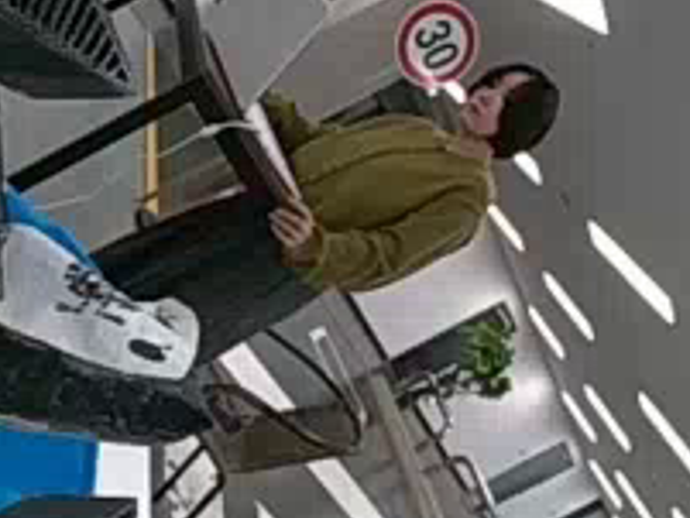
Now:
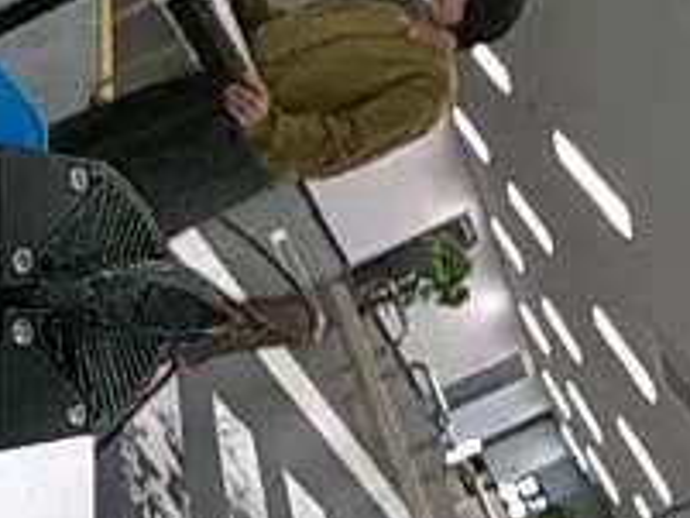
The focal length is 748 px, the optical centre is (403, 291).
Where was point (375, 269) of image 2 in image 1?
[414, 360]
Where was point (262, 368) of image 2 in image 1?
[305, 470]
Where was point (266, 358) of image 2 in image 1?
[308, 459]
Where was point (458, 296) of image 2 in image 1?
[499, 387]
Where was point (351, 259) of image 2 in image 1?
[390, 351]
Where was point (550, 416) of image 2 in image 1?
[600, 506]
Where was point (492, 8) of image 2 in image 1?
[526, 119]
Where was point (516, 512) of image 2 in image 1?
out of view
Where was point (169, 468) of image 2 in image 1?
out of view
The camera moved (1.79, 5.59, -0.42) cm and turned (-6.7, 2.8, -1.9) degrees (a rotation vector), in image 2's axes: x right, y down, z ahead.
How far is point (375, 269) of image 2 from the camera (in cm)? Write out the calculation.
Same point in image 1: (414, 360)
Lens distortion: small
Corrected for the turn = (414, 360) rotated by (6.7, -2.8, 1.9) degrees = (377, 272)
Shift in y = 272 - 269 = 3 px, too small to triangulate
Depth ≈ 860.6 cm
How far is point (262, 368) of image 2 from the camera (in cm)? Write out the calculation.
Same point in image 1: (305, 470)
Lens distortion: small
Corrected for the turn = (305, 470) rotated by (6.7, -2.8, 1.9) degrees = (266, 377)
Shift in y = 377 - 368 = 9 px, too small to triangulate
Depth ≈ 455.3 cm
